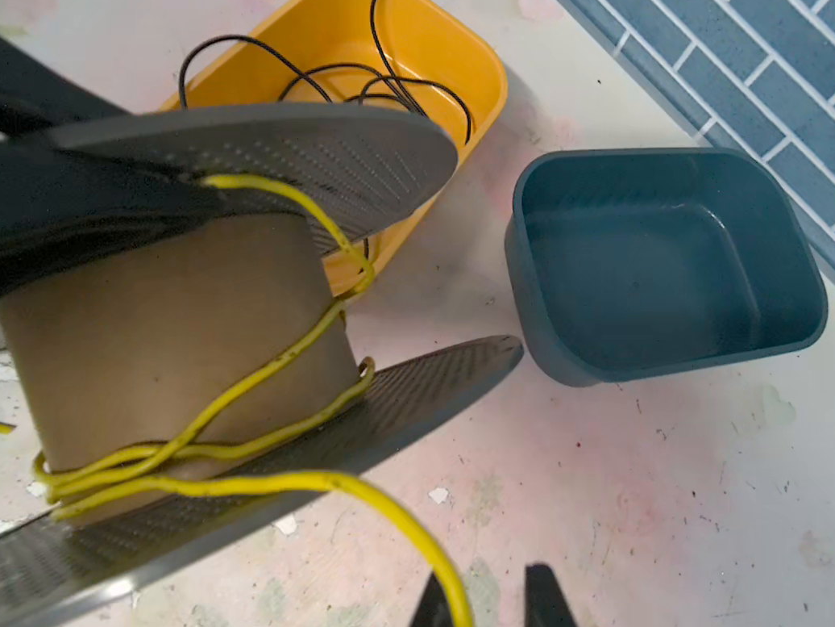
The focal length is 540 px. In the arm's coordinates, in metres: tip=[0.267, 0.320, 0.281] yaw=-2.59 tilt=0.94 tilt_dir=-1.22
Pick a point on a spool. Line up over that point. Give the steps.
Spool: pixel (167, 314)
Where the gripper would land: (365, 575)
Error right in the image ≈ -0.069 m
Error up in the image ≈ 0.056 m
Image right, in the arm's axes = (cos(yaw), sin(yaw)) = (cos(-2.59), sin(-2.59)) = (-0.852, -0.524)
Image up, in the arm's axes = (-sin(yaw), cos(yaw)) = (0.524, -0.852)
Move = error right × image right + error up × image up = -0.069 × (-0.852, -0.524) + 0.056 × (0.524, -0.852) = (0.088, -0.012) m
New position = tip + move = (0.267, 0.320) + (0.088, -0.012) = (0.355, 0.308) m
Length of the move = √(0.088² + (-0.012)²) = 0.089 m
Lined up before the move (within 0.02 m)? 0.089 ≥ 0.02, so no
